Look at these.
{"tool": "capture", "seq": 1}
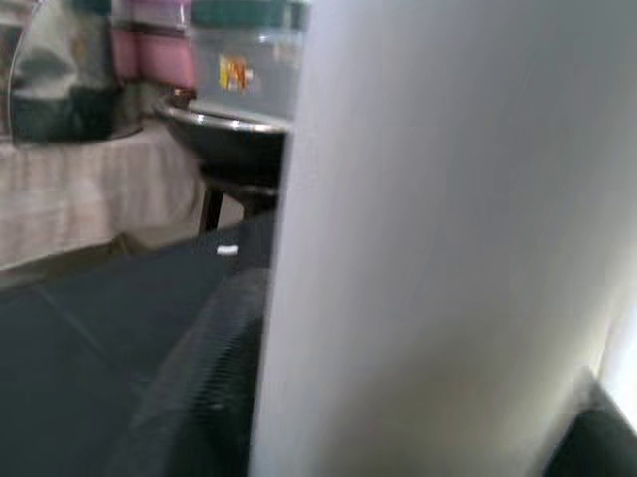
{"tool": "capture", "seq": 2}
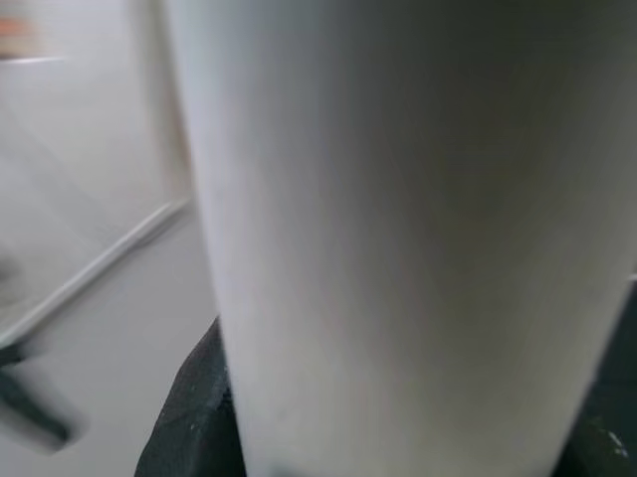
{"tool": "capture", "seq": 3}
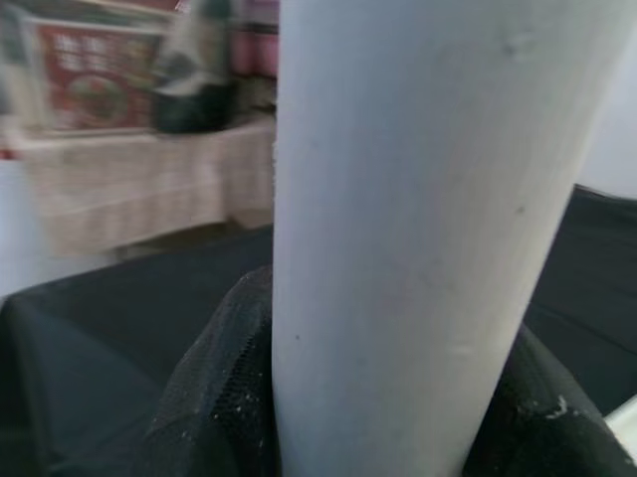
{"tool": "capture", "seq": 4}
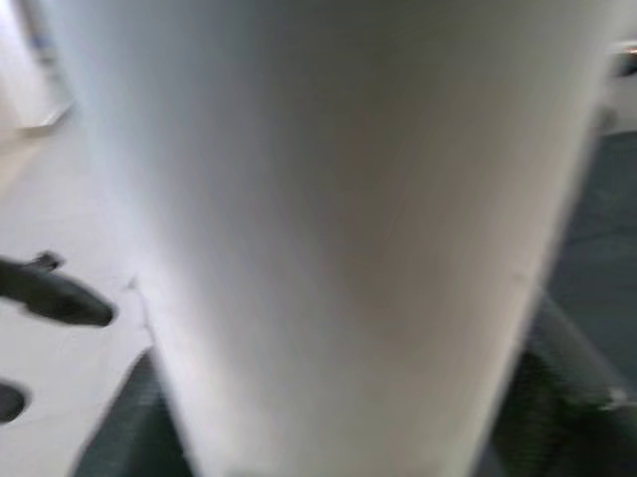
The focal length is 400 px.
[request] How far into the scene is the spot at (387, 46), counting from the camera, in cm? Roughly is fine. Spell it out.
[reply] four centimetres
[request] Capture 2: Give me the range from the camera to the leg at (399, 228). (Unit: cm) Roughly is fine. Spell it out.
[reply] four centimetres
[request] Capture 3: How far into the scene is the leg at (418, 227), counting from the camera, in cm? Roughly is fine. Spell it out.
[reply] five centimetres
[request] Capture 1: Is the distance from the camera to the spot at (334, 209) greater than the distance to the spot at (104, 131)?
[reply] no
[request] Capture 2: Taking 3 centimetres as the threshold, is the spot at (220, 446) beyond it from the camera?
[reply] yes
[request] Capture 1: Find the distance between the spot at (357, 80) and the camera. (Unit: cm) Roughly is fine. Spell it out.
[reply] seven centimetres
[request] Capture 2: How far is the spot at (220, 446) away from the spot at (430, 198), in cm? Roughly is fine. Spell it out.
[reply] five centimetres
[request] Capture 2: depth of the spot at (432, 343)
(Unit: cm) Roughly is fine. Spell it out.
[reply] five centimetres
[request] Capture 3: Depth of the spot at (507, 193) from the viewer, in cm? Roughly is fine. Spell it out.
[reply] five centimetres
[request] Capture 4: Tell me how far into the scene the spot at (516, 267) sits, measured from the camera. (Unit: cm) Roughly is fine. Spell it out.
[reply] five centimetres
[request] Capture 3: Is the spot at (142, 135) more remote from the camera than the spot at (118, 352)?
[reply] yes
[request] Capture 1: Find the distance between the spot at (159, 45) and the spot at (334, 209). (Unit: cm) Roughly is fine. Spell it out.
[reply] ninety-six centimetres
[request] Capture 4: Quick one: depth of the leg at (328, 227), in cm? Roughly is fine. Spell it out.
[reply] four centimetres
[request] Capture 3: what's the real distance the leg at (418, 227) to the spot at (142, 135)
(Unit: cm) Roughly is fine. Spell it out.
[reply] ninety centimetres
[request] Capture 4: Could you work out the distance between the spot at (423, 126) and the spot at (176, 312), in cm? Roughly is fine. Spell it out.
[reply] four centimetres
